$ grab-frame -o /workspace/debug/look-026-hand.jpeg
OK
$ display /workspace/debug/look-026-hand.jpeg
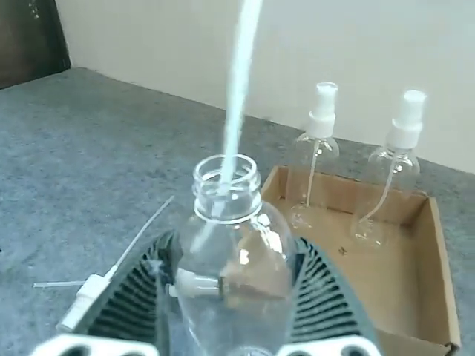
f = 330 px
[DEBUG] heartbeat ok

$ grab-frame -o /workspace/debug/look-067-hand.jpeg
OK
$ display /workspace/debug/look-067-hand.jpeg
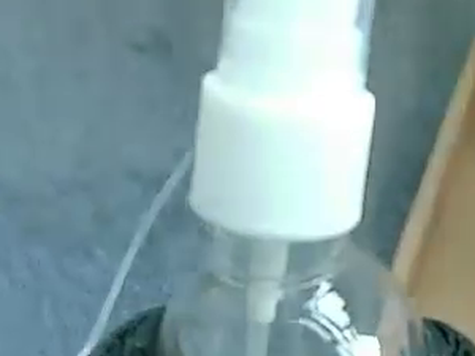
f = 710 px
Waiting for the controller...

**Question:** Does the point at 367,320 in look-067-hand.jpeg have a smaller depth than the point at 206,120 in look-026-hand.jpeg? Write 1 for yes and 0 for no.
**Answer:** 1

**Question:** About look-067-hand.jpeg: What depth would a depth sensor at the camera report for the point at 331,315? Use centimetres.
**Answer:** 9.1 centimeters.

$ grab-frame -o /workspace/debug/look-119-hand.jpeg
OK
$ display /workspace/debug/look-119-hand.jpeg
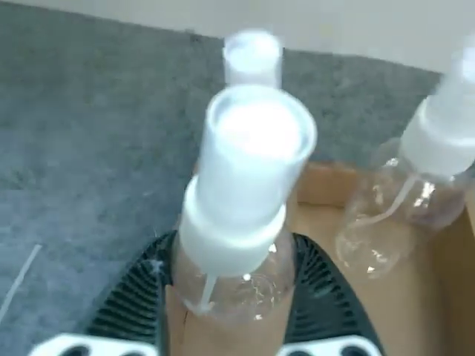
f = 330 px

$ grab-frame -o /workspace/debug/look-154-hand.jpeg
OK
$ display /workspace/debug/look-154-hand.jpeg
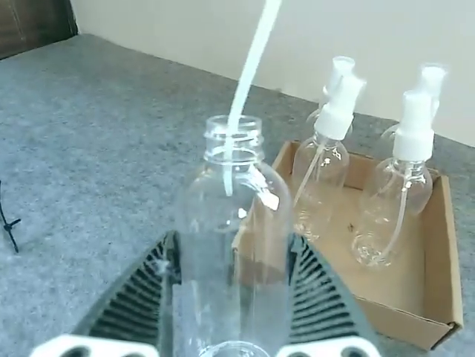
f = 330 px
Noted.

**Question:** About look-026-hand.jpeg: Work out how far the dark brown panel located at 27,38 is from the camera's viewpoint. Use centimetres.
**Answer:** 62.7 centimeters.

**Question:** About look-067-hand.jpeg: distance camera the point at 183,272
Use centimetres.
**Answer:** 27.2 centimeters.

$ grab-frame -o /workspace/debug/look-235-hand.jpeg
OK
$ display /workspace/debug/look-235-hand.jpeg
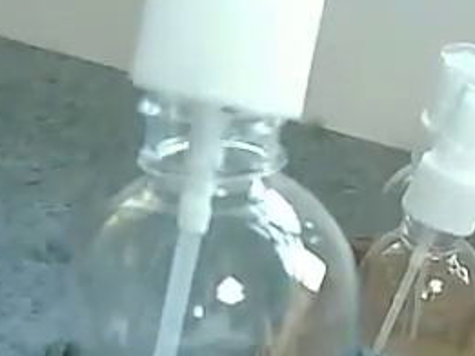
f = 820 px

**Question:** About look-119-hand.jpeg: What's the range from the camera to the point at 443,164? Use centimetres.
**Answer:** 10.4 centimeters.

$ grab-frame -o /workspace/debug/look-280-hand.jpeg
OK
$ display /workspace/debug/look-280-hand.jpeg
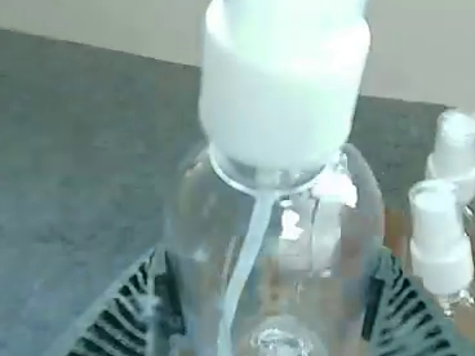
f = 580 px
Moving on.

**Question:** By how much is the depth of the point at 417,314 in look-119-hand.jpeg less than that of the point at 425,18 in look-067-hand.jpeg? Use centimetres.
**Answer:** 13.2 centimeters.

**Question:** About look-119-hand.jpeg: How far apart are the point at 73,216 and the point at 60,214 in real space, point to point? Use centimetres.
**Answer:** 1.0 centimeters.

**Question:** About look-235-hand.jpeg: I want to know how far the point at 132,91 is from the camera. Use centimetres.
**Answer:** 57.0 centimeters.

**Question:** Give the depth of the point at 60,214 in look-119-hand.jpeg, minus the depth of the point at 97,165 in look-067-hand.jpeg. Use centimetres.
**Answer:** -7.0 centimeters.

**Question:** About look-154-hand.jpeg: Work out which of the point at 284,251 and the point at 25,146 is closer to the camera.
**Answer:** The point at 284,251.

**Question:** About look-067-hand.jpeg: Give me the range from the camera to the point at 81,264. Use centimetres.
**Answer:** 28.0 centimeters.

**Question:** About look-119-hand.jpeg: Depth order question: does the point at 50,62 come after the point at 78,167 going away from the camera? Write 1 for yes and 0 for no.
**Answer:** 1

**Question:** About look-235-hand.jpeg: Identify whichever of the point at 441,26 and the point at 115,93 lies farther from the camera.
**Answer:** The point at 115,93.

